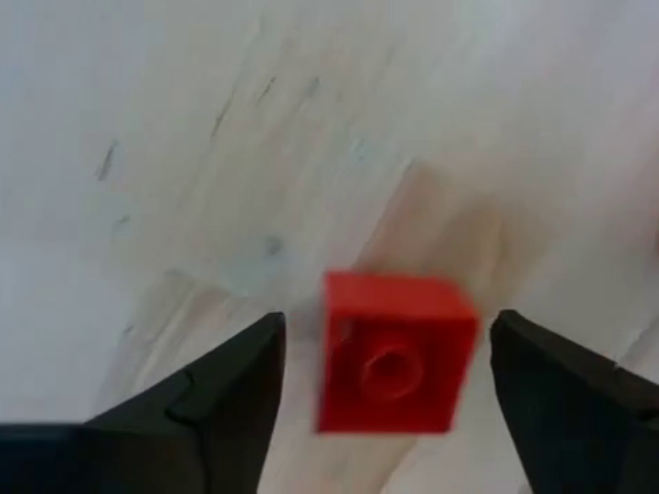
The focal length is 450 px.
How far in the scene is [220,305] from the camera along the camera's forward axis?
11.0cm

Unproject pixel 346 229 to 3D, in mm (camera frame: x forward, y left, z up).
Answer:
(106, -4, 4)

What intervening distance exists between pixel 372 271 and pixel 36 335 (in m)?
0.083

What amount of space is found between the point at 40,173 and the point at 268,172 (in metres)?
0.048

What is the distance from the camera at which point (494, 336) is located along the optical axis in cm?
9.7

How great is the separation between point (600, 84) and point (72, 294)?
0.131 metres

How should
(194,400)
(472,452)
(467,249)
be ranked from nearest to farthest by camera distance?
(194,400) < (467,249) < (472,452)

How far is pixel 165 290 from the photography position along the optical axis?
0.351ft

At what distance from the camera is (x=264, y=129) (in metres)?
0.096

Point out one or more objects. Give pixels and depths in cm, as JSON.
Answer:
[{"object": "small red block", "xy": [394, 353], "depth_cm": 9.4}]

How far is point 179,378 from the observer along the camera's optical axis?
73 mm

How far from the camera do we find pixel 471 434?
13.2 cm

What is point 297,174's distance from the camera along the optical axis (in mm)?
100

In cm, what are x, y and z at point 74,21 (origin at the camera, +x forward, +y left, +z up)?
(8.6, 4.9, 4.3)

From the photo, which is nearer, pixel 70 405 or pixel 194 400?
pixel 194 400

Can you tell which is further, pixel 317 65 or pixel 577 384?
pixel 317 65

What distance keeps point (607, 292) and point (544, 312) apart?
18 mm

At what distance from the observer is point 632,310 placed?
0.397 ft
